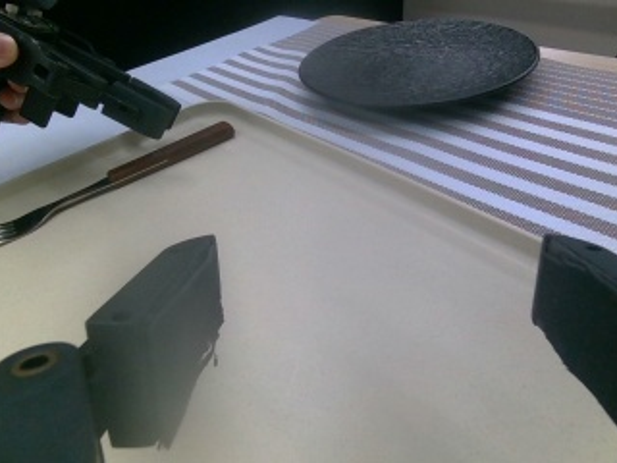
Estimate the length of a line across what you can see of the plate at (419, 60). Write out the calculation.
True size ≈ 20.3 cm
Opposite edges: (301, 63), (536, 63)
Apparent size = 536 - 301 = 235 px
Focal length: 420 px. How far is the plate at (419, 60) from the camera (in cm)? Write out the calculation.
Depth = focal length * true size / apparent size = 420 * 20.3 / 235 = 36.3 cm
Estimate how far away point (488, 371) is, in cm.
16.0
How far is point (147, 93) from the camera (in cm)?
29.7
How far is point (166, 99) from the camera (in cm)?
30.4
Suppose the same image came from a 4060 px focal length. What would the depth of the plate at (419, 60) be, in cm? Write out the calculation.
Depth = focal length * true size / apparent size = 4060 * 20.3 / 235 = 350.7 cm
